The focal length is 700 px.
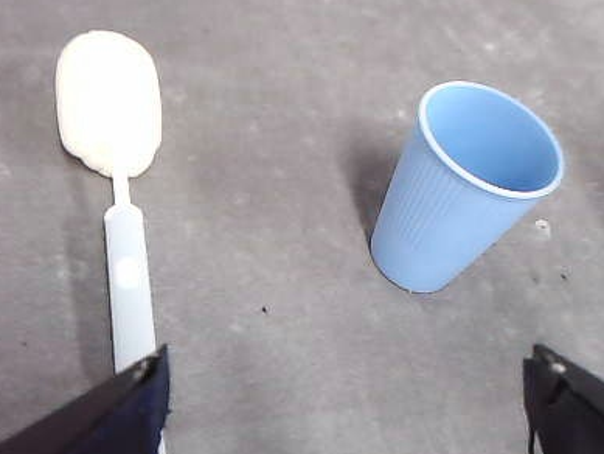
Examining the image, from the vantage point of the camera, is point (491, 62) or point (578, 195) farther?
point (491, 62)

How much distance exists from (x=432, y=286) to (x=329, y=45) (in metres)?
0.23

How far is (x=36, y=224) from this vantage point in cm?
37.5

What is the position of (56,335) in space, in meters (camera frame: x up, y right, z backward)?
(-0.051, -0.114, -0.340)

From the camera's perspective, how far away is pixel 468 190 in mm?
338

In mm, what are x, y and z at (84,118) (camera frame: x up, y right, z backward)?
(57, -113, -379)

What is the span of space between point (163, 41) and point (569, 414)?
0.44 metres

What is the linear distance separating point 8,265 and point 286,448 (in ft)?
0.53

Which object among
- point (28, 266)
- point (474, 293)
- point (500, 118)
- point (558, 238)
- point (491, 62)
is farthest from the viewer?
point (491, 62)

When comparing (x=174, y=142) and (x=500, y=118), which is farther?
(x=174, y=142)

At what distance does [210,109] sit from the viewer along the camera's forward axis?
1.533 feet

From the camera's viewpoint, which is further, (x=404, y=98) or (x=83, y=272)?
(x=404, y=98)

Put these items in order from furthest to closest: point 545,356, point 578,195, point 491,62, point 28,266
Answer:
1. point 491,62
2. point 578,195
3. point 28,266
4. point 545,356

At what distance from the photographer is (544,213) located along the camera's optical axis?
1.646 feet

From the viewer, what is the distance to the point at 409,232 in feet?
1.26

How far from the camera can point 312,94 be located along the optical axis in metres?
0.51

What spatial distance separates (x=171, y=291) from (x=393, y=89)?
25.9 cm

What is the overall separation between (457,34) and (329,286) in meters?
0.32

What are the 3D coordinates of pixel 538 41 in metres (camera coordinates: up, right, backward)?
(0.177, 0.224, -0.659)

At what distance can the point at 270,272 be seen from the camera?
15.70 inches

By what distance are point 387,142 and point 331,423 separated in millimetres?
222

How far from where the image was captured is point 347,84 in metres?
0.53

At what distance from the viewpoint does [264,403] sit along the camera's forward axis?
34.8 cm
